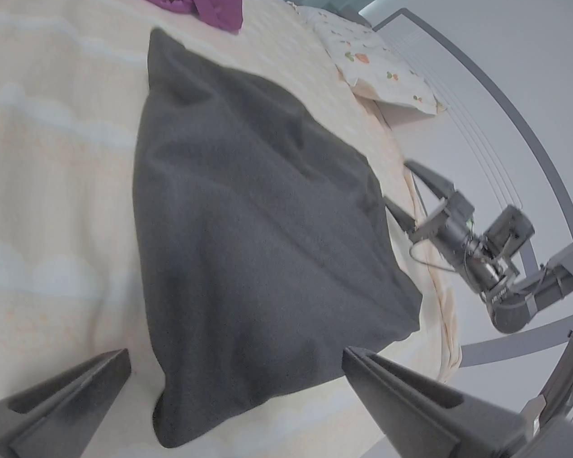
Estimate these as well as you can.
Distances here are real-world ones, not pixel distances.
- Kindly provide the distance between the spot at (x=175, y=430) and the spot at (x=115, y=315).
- 2.1 inches.
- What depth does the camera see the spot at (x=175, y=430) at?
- 2.6 inches.
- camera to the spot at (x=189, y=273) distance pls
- 3.6 inches.
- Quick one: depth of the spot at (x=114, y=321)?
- 2.7 inches.
